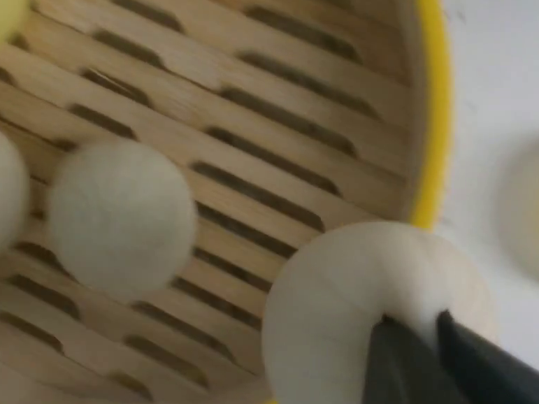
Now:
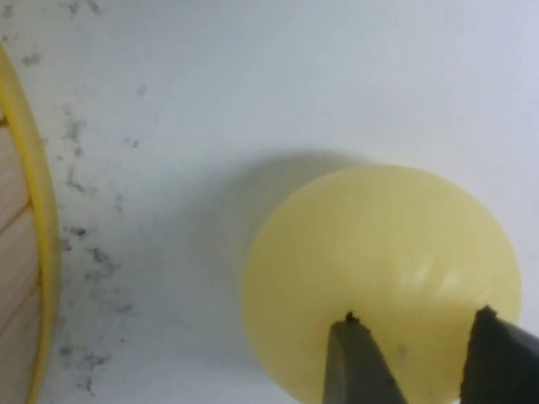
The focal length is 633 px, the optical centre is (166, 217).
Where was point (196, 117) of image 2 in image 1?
[510, 104]
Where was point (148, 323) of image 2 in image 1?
[448, 234]
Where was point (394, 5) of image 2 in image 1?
out of view
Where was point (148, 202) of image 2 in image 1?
[466, 153]
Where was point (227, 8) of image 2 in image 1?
out of view
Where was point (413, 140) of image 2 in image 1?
out of view
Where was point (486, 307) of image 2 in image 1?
out of view
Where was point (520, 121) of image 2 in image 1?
out of view
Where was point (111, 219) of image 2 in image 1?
hidden
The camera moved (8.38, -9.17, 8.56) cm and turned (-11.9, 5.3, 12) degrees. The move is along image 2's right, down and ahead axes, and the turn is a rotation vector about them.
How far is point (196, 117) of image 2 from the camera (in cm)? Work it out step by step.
In image 1: (510, 104)
Lens distortion: small
Corrected for the turn = (510, 104) rotated by (11.9, -5.3, -12) degrees = (414, -97)
Parallax in x = 414 - 196 = 218 px
Pixels from centre = 414 - 166 = 248 px
Depth = (focal length * move right - pixels from centre * move ahead) / parallax = (633 * 8.38 - 248 * 8.56) / 218 = (5304.54 - 2122.88) / 218 = 3181.66 / 218 = 14.6 cm
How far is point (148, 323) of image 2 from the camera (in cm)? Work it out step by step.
In image 1: (448, 234)
Lens distortion: small
Corrected for the turn = (448, 234) rotated by (11.9, -5.3, -12) degrees = (370, 51)
Parallax in y = 51 - 323 = -272 px
Pixels from centre = 51 - 217 = -166 px
Depth = (focal length * move down - pixels from centre * move ahead) / parallax = (633 * (-9.17) - (-166) * 8.56) / (-272) = (-5804.61 - (-1420.96)) / (-272) = -4383.65 / (-272) = 16.1 cm
